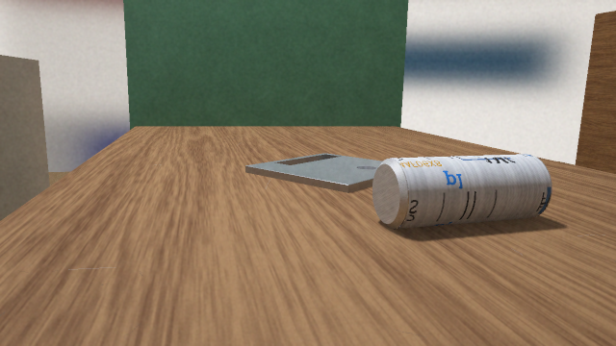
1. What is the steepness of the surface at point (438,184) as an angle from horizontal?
64 deg
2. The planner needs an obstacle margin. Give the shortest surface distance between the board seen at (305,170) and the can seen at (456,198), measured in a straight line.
9 cm
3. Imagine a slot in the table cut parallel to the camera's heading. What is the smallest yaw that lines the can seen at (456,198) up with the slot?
72 deg
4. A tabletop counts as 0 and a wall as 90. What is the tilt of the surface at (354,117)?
90 deg
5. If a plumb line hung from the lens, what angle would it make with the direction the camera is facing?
79 deg
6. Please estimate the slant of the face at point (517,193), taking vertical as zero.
3 deg
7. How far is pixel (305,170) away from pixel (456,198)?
23 cm
